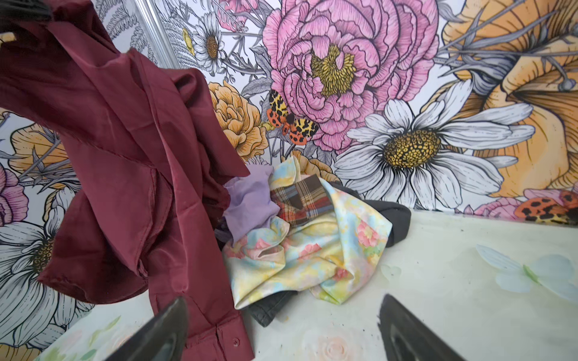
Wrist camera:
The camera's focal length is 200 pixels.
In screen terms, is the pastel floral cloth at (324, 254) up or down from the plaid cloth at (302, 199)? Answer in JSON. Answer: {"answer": "down"}
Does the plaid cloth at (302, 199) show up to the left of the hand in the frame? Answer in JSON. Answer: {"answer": false}
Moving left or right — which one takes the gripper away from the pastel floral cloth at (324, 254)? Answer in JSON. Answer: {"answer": "left"}
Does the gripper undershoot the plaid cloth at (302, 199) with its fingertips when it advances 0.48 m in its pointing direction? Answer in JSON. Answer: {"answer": false}
